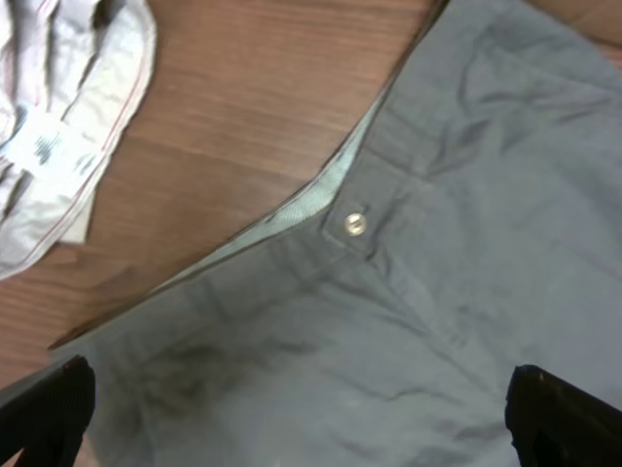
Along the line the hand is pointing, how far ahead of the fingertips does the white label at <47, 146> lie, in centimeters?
20.4 cm in the pointing direction.
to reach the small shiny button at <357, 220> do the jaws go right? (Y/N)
Y
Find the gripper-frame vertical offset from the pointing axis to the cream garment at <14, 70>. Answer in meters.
The gripper's vertical error to the cream garment at <14, 70>, expressed in its own frame, is 0.042 m up.
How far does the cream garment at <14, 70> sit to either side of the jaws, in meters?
Close to 0.179 m to the left.
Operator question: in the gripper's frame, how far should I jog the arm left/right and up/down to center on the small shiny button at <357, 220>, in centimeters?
The in-plane displacement from the gripper axis to the small shiny button at <357, 220> amounts to 4.1 cm to the right and 6.7 cm down.
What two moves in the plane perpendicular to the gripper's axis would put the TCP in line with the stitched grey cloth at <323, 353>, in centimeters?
It's 1.6 cm to the right and 15.3 cm down.
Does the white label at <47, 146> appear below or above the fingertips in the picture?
In the picture, the white label at <47, 146> is above the fingertips.
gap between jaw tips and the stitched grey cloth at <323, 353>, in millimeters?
I'd put it at 235 mm.
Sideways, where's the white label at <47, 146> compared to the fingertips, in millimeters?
Probably 166 mm to the left.
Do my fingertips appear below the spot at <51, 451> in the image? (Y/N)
N.
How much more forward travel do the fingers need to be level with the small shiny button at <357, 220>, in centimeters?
Around 22.4 cm to go.
